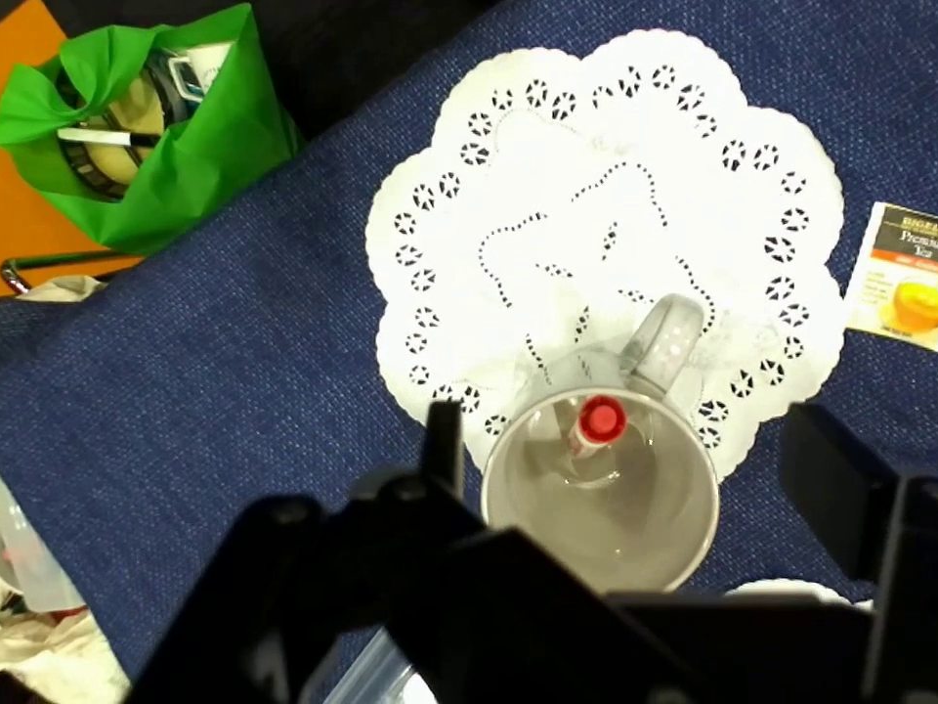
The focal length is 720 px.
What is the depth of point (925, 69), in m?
0.351
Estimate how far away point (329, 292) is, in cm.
39.9
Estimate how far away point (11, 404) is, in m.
0.428
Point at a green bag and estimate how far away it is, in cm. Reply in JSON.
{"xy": [181, 146], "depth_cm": 88.0}
